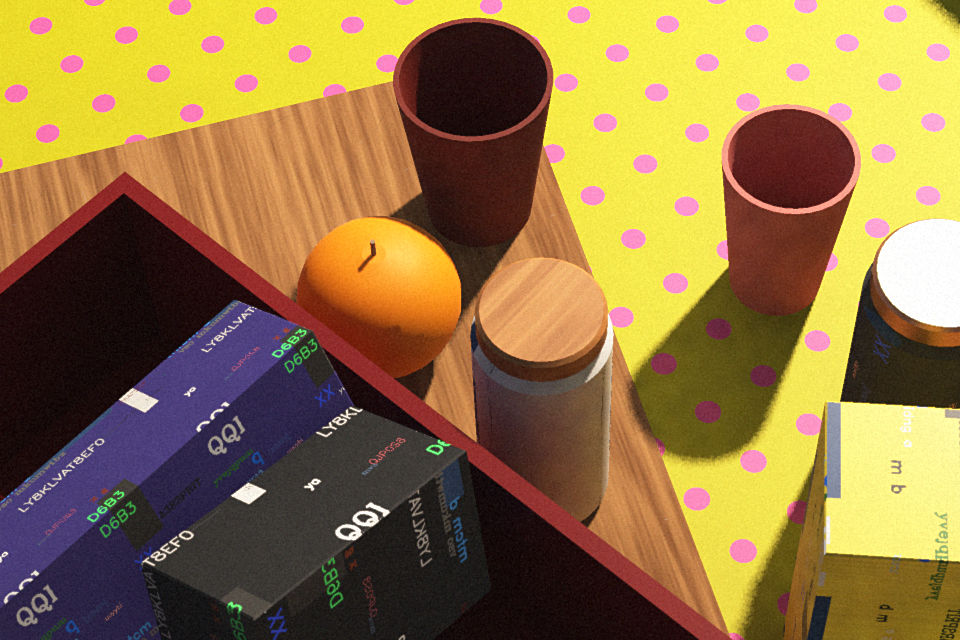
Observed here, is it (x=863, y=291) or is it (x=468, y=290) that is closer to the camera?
(x=863, y=291)

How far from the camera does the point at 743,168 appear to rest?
1.121 metres

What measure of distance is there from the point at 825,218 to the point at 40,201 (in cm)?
42.2

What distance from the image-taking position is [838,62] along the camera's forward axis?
1247 mm

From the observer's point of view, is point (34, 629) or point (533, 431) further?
point (533, 431)

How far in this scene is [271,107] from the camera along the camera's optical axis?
124.2cm

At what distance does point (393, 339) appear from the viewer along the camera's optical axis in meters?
1.086

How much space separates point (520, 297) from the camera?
98.2 cm

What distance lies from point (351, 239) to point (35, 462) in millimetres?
192

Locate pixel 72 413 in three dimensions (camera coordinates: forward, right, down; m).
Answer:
(1.128, -0.204, 0.047)

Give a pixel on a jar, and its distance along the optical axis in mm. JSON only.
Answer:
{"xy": [545, 379], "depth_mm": 971}

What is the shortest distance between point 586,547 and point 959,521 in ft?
0.543

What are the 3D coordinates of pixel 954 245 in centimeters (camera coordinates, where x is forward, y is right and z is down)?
(100.4, 21.2, -3.3)

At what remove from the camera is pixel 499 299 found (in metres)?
0.982

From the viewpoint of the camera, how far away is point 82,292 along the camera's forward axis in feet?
3.540

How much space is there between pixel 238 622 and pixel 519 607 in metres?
0.226

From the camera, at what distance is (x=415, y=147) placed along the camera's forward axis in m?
1.122

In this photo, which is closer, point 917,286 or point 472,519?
point 472,519
